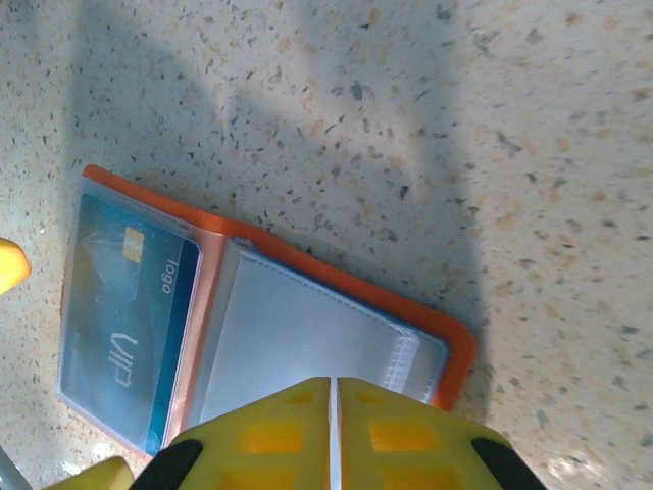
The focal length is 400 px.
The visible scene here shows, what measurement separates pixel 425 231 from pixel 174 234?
77 millimetres

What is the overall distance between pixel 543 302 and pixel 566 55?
0.173 feet

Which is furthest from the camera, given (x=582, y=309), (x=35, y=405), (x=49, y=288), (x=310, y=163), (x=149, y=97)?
(x=35, y=405)

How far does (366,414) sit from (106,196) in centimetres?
11.5

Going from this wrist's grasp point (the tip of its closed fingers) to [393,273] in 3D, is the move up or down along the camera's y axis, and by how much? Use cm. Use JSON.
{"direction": "up", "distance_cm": 2.8}

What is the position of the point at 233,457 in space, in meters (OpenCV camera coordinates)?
(-0.014, 0.032, 0.060)

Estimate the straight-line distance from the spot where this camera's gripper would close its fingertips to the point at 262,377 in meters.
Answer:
0.032

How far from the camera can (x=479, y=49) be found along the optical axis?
0.295ft

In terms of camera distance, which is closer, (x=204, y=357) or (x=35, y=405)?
(x=204, y=357)

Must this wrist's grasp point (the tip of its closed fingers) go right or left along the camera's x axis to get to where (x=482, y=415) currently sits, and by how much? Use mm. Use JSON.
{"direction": "right", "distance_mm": 37}

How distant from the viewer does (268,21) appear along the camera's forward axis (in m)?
0.116

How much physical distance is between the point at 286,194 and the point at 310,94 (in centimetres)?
2.9

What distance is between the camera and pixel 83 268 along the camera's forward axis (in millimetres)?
147

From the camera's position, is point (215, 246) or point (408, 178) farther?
point (215, 246)

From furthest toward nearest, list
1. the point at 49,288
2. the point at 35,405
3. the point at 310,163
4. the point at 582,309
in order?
the point at 35,405 → the point at 49,288 → the point at 310,163 → the point at 582,309

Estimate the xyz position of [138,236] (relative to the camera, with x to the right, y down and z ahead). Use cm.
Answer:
(-6.3, -0.4, 13.2)

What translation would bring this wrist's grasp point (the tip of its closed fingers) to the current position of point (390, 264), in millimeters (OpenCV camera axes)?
(15, -30, 13)

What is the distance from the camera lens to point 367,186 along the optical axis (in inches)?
4.20

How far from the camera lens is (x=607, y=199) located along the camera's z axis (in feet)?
0.267

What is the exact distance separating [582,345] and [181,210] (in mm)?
114

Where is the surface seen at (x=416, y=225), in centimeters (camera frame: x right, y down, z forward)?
(2.2, -0.6, 10.1)

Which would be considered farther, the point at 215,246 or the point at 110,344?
the point at 110,344

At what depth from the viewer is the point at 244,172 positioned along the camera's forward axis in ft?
0.414

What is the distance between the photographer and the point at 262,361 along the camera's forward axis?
11.7 centimetres

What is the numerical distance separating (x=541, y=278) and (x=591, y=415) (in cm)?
3.2

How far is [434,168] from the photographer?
0.098 metres

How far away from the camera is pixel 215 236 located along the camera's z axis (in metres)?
0.122
